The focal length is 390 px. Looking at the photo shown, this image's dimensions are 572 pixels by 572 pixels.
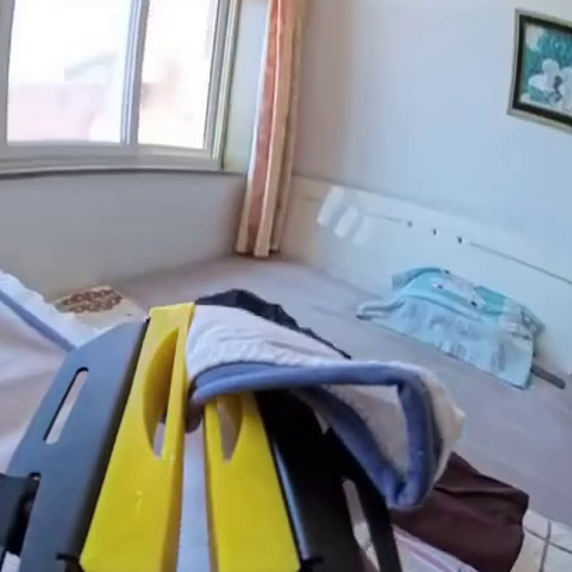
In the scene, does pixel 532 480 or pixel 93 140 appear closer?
pixel 532 480

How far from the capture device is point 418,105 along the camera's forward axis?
197.9 centimetres

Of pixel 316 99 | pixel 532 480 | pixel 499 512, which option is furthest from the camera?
pixel 316 99

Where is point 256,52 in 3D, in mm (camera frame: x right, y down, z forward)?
(-107, -1347, 2095)

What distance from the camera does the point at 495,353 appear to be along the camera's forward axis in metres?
1.528

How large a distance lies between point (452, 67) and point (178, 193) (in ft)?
5.059

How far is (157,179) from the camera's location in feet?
5.421

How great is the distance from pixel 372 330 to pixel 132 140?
1370 millimetres

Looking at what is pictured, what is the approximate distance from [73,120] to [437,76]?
1.765 metres

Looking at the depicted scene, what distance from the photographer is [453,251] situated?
198.3 cm

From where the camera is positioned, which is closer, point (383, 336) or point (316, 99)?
point (383, 336)

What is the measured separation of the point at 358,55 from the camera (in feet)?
6.717

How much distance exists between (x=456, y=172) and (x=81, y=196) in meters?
1.769

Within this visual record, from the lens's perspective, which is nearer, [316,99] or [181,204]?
[181,204]

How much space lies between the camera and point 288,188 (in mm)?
2393

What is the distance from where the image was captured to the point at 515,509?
2.081ft

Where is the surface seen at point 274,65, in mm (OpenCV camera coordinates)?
(-11, -1184, 1979)

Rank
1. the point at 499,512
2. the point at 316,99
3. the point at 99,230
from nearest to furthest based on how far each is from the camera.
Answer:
the point at 499,512 → the point at 99,230 → the point at 316,99

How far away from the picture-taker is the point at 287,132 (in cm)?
214.2

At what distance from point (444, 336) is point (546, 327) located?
2.084 feet

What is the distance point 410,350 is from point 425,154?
109.2 centimetres

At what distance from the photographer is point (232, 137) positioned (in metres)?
2.248

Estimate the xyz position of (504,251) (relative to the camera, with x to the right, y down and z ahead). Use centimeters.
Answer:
(110.1, -20.8, 187.3)
